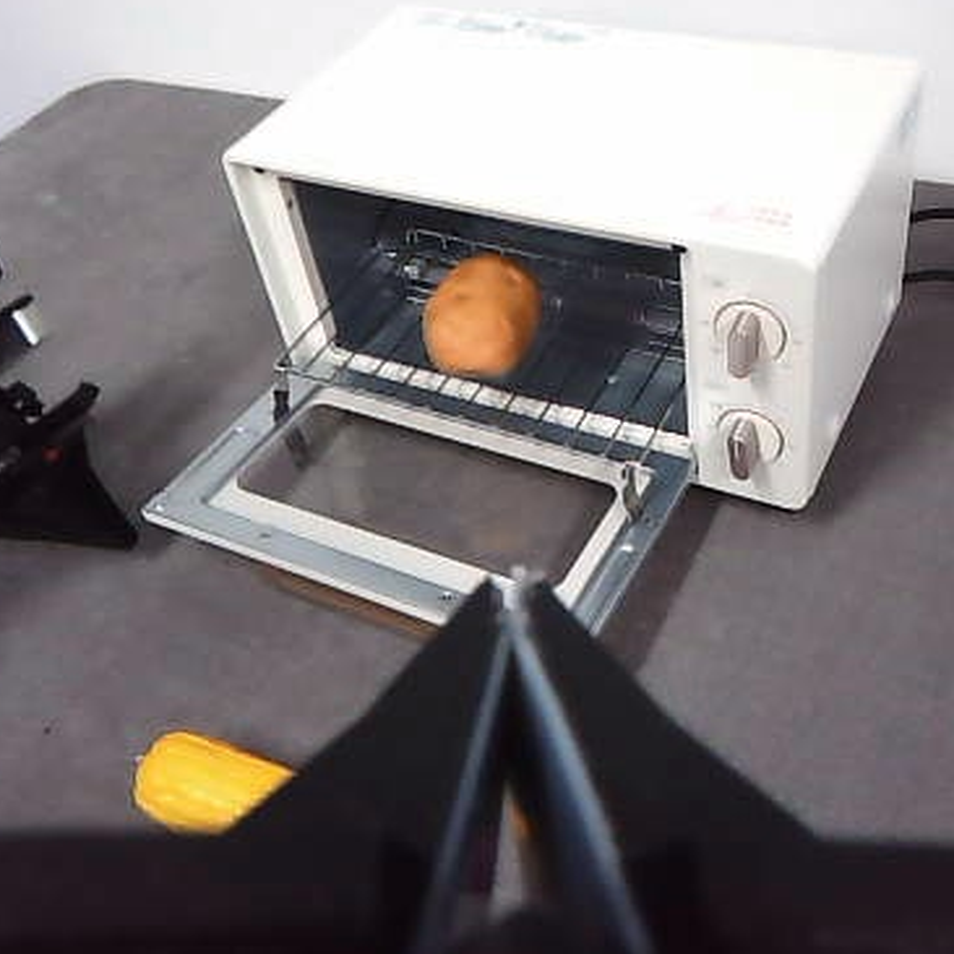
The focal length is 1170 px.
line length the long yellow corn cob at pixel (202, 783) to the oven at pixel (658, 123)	41.9 centimeters
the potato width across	6.7 centimeters
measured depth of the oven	65.9 centimeters
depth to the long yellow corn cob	56.5 centimeters
